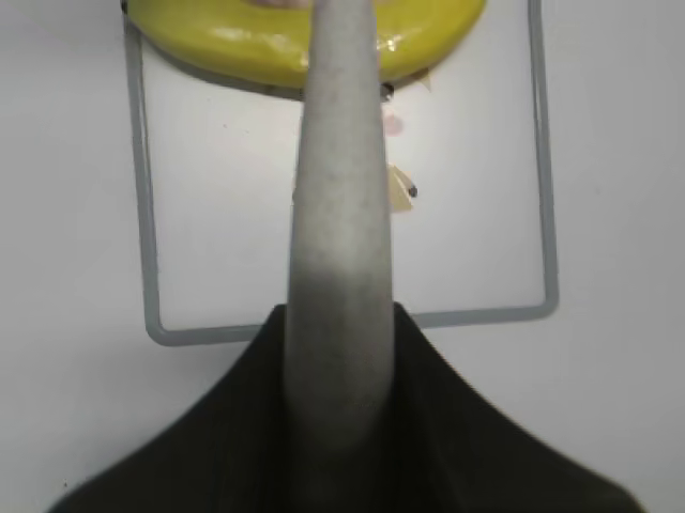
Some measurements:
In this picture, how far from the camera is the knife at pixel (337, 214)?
Approximately 8.6 cm

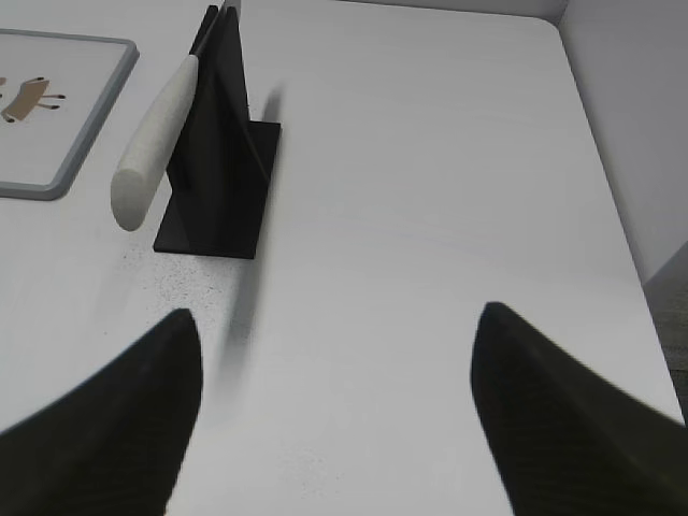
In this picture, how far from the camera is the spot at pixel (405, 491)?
Approximately 32.1 cm

